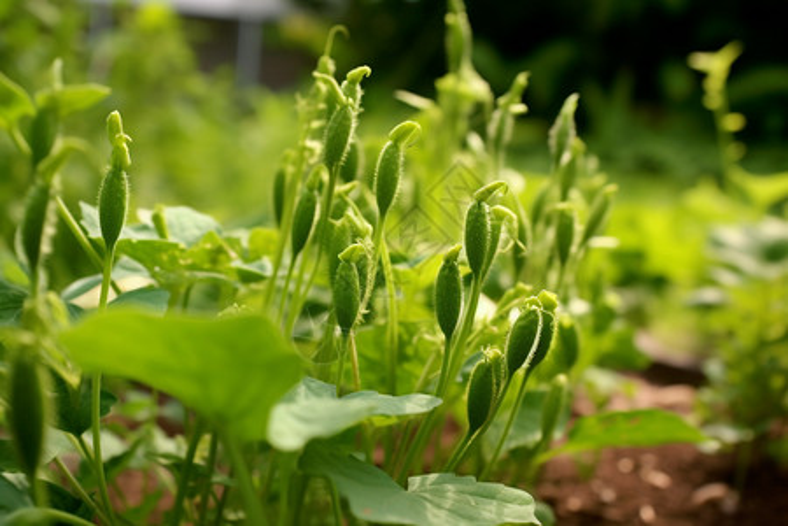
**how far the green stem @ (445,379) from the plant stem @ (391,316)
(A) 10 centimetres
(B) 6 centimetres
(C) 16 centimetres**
B

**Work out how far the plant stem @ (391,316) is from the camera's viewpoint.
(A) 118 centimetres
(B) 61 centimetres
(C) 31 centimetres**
B

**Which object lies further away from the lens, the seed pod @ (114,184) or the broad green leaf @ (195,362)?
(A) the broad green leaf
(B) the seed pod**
B

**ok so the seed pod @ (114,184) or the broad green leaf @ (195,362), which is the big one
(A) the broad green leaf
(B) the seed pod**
A

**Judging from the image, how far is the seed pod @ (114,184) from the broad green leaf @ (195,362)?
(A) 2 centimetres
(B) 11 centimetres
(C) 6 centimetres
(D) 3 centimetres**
B

